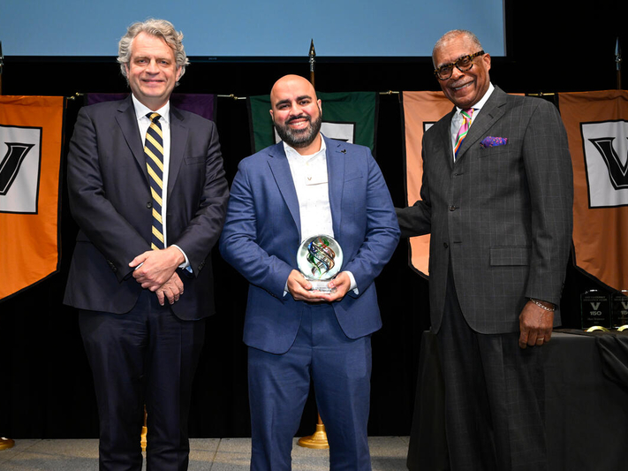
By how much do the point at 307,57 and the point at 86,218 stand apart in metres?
2.68

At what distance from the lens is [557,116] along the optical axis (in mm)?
2084

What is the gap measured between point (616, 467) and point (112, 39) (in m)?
4.08

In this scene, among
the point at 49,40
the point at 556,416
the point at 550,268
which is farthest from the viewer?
the point at 49,40

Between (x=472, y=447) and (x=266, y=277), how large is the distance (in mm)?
1011

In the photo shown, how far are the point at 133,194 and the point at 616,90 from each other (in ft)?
12.2

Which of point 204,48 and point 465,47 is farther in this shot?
point 204,48

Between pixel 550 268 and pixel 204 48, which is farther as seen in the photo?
pixel 204 48

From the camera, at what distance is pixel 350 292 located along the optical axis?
207cm

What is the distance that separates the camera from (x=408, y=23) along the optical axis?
4282 millimetres

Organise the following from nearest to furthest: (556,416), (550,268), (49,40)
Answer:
(550,268) < (556,416) < (49,40)

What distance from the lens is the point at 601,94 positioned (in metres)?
4.22

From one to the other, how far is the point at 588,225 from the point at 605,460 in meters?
1.99

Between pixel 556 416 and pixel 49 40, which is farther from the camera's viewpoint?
pixel 49 40

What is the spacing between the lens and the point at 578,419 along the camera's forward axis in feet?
8.57

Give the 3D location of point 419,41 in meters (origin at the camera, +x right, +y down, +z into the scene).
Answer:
(0.79, -1.46, 4.29)

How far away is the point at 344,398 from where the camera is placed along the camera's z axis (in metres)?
2.01

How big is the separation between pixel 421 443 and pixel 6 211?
312 cm

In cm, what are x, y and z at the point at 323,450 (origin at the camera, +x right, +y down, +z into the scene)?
(7, 145, 386)

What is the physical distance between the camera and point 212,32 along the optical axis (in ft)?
13.8

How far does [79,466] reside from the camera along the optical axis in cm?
358

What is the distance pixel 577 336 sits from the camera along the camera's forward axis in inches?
104

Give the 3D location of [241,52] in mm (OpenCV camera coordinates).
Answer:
(-536, -1352, 4221)
